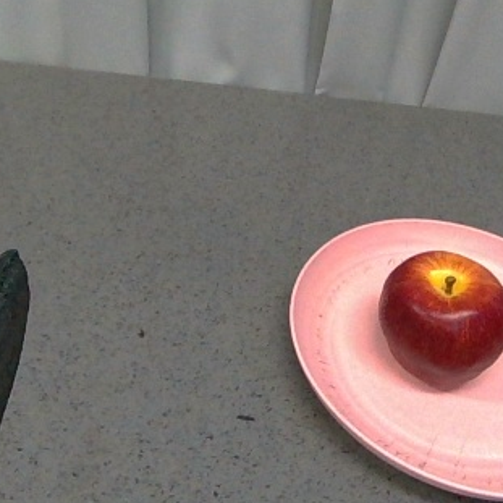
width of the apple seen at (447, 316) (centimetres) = 7.9
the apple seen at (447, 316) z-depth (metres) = 0.384
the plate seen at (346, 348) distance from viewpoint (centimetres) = 44.2
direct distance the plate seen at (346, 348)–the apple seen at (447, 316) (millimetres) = 85
